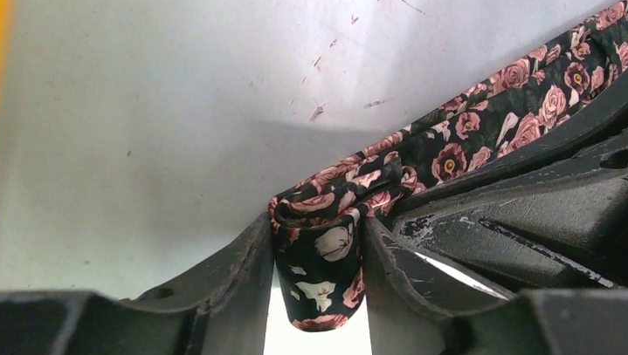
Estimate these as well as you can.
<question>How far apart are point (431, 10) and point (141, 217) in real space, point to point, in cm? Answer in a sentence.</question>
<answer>The vector from point (431, 10) to point (141, 217) has a length of 16.1 cm.</answer>
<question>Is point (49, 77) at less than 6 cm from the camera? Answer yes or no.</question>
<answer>no</answer>
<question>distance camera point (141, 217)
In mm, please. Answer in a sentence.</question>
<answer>Point (141, 217) appears at a camera distance of 128 mm.</answer>
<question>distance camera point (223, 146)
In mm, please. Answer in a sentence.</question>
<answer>The camera sees point (223, 146) at a depth of 139 mm.</answer>
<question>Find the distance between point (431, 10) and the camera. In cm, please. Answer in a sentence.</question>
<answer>Along the camera's viewing axis, point (431, 10) is 18.3 cm out.</answer>
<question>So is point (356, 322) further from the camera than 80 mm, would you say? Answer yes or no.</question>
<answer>yes</answer>
